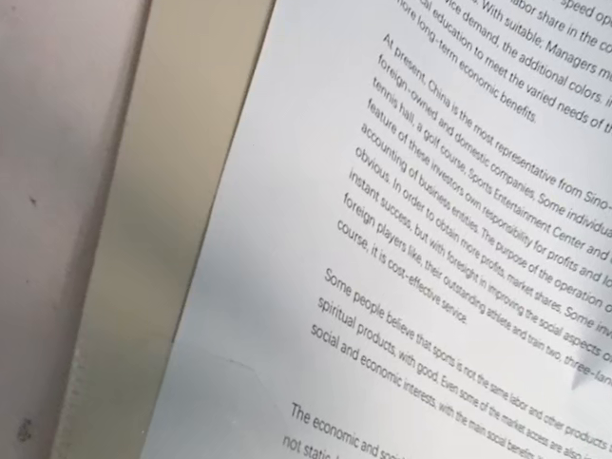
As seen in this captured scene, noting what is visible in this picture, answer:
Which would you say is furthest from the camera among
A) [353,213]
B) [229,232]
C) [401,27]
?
[401,27]

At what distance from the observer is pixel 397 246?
0.170 m

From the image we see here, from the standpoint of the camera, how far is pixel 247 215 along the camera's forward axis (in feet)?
0.461

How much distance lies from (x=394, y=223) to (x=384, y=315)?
0.076 feet

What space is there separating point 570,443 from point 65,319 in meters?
0.142

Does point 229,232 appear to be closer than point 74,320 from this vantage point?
No

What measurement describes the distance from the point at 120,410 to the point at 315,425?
4.9 cm

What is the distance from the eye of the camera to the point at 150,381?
0.118 m

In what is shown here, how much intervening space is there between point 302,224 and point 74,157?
2.15 inches

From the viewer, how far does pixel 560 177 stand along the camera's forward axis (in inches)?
7.16

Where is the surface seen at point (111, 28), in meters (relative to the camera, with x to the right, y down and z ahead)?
(-0.037, -0.034, 0.126)

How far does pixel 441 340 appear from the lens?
175 mm

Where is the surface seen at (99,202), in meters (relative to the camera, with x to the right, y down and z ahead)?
(-0.038, -0.004, 0.118)

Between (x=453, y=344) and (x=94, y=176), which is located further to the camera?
(x=453, y=344)

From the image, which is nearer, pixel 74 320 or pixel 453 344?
pixel 74 320

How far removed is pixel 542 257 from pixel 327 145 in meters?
0.069

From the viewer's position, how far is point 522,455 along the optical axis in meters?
0.179

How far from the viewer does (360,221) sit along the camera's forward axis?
0.534 ft

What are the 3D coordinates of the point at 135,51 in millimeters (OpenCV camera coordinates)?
(-33, -31, 129)

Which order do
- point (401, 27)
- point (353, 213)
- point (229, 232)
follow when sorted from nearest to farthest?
point (229, 232)
point (353, 213)
point (401, 27)

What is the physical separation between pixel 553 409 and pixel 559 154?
0.066 metres

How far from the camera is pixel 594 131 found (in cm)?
18.1

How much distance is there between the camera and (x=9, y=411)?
0.100 m
